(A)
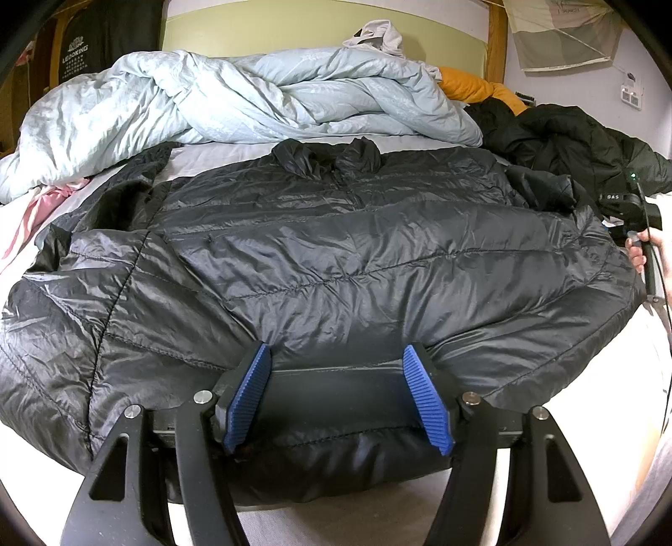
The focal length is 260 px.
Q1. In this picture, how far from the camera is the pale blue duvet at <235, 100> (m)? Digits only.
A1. 0.428

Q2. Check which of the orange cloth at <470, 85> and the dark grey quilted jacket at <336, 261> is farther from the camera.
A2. orange cloth

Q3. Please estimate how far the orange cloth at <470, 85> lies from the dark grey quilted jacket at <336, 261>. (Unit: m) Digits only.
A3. 1.081

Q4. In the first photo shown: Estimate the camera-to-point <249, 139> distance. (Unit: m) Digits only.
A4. 0.502

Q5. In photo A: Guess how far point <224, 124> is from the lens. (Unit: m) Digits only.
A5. 0.468

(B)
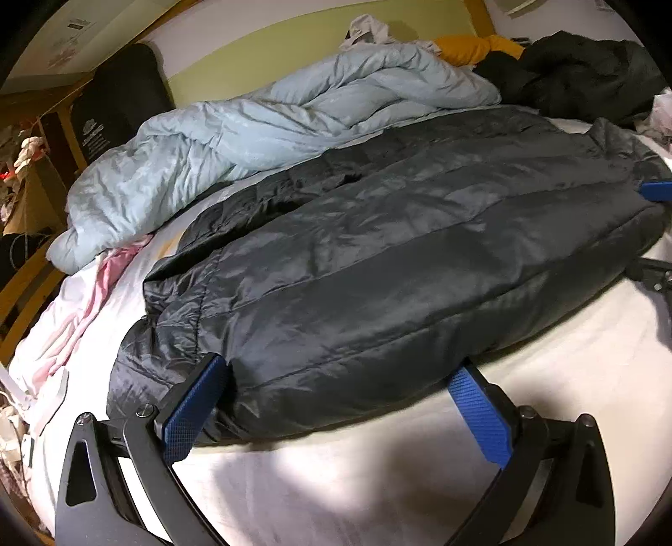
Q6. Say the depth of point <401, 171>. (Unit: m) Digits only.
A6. 0.150

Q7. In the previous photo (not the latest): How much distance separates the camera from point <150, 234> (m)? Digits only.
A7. 0.142

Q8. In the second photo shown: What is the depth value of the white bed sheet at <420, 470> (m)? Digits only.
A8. 0.075

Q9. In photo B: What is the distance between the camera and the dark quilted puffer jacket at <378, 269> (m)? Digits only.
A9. 0.103

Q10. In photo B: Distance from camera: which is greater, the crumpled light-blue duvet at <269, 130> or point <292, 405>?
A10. crumpled light-blue duvet at <269, 130>

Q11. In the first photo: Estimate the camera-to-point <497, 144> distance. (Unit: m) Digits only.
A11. 0.540

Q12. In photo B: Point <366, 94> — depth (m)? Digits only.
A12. 0.567

